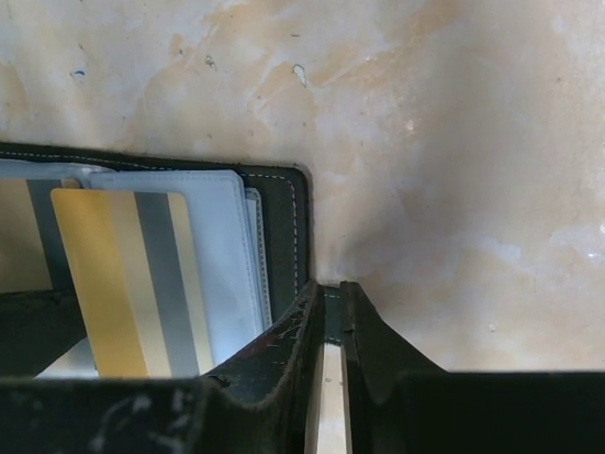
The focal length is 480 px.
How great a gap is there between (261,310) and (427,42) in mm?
101

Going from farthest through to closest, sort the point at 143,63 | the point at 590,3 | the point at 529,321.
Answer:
the point at 143,63 → the point at 529,321 → the point at 590,3

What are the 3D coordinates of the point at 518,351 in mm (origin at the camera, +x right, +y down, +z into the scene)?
(67, 39, 142)

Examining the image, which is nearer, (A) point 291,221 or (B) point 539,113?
(B) point 539,113

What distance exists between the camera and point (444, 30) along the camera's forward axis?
12.0cm

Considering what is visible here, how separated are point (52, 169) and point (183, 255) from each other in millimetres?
61

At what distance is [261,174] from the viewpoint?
0.152m

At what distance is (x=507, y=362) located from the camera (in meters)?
0.145

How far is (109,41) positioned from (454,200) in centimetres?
12.4

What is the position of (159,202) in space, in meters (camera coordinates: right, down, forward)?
(-0.047, -0.008, 0.163)

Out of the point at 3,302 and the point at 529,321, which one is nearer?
the point at 529,321

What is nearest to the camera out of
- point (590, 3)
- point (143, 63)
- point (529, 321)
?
point (590, 3)

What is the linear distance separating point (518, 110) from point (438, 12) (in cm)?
3.3

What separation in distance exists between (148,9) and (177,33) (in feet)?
0.039

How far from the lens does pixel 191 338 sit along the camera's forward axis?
0.180 metres

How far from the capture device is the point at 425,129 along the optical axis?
5.13 inches

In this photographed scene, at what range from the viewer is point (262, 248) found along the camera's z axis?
15.9 cm

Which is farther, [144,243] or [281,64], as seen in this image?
[144,243]

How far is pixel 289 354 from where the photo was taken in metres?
0.088

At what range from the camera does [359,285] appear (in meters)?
0.142

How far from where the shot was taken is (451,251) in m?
0.140

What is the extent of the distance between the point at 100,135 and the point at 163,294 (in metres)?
0.061

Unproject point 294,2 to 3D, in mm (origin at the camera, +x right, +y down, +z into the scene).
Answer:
(-2, -63, 133)
